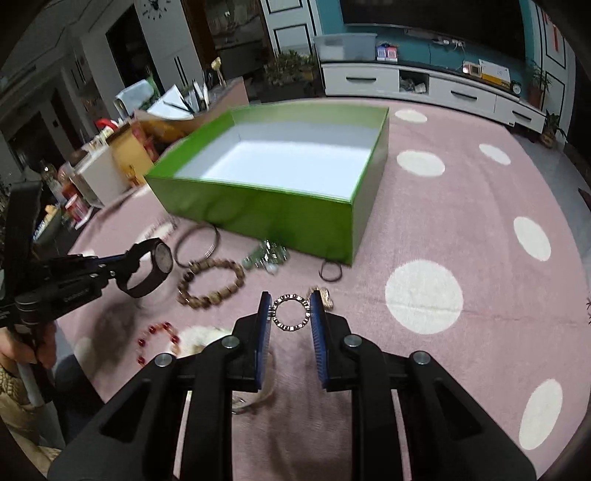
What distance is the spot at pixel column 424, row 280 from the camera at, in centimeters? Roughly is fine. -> 17 centimeters
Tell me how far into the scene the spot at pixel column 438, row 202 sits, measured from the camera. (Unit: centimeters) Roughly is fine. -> 22 centimeters
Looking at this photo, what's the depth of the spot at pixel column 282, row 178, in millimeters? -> 293 millimeters
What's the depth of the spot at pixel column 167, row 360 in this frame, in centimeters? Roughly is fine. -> 6 centimeters
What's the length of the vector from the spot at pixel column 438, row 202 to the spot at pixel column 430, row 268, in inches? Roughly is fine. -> 4 inches
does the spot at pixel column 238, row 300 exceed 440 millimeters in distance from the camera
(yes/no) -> No
